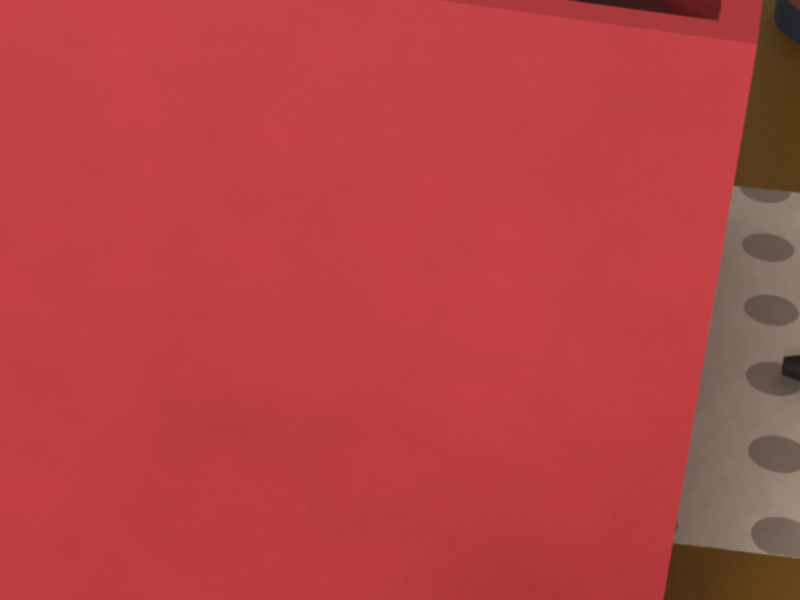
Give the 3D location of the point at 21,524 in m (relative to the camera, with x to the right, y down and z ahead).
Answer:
(-0.094, 0.055, 0.534)

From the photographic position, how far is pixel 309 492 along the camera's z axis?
511 millimetres

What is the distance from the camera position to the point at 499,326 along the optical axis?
47.5 cm

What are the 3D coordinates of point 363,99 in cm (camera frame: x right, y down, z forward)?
(-0.8, -4.2, 45.0)

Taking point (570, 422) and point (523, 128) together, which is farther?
point (570, 422)

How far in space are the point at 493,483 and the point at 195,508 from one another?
0.244 ft

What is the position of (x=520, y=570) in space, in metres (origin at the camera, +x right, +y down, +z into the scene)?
(0.029, 0.064, 0.512)

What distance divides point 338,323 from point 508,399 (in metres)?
0.042

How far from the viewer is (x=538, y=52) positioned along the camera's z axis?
43.7 cm

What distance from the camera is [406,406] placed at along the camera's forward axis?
492 mm

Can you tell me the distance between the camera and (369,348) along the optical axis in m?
0.485

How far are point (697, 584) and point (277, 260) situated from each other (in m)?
0.208

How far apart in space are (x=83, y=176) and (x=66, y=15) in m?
0.039

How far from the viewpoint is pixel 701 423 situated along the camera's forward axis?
68.9 centimetres

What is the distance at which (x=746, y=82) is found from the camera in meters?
0.431

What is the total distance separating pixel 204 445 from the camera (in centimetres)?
50.9

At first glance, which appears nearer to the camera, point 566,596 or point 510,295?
point 510,295

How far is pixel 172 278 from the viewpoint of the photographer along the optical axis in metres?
0.485

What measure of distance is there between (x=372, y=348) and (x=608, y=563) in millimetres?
78

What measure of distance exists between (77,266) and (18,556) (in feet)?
0.301
